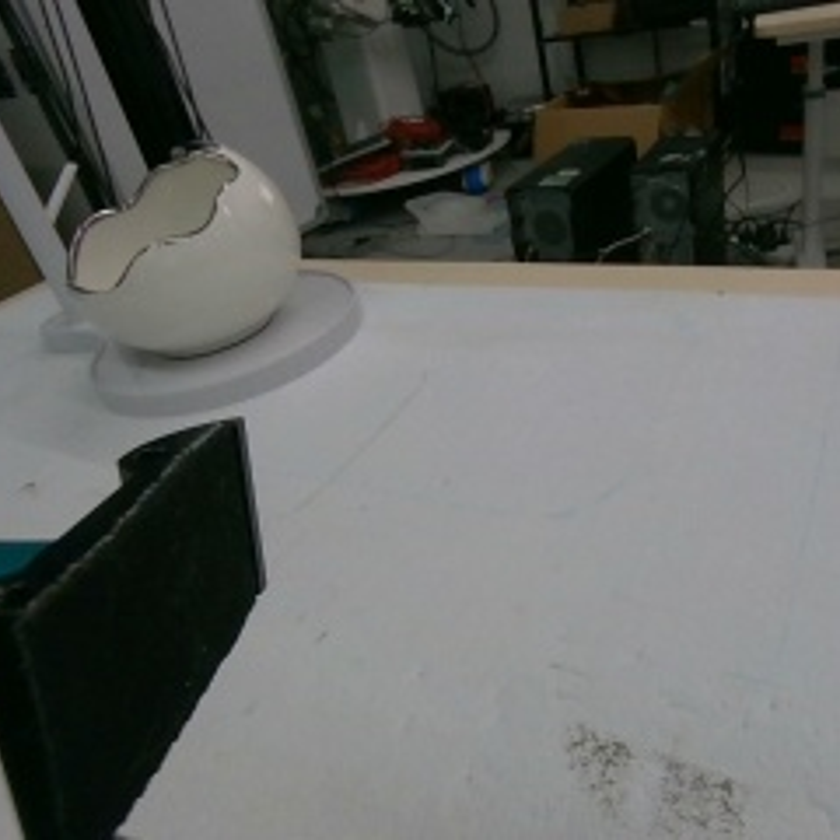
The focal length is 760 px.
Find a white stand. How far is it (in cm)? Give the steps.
Position in the image: (145, 383)
Edge pixels: (103, 397), (357, 307)
Span in the image = sqrt((357 - 103)^2 + (397 - 307)^2) = 269 px
Actual span ≈ 15.4 cm
Distance from the camera = focal length * actual span / span in the image = 760 * 15.4 / 269 = 43.5 cm
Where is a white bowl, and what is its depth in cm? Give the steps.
Position in the image: (183, 267)
Edge pixels: (100, 328), (278, 197)
Span in the image = sqrt((278 - 100)^2 + (328 - 197)^2) = 221 px
Actual span ≈ 12.2 cm
Distance from the camera = focal length * actual span / span in the image = 760 * 12.2 / 221 = 42.0 cm
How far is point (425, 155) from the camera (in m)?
3.060
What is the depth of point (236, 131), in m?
2.532
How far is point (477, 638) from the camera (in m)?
0.250
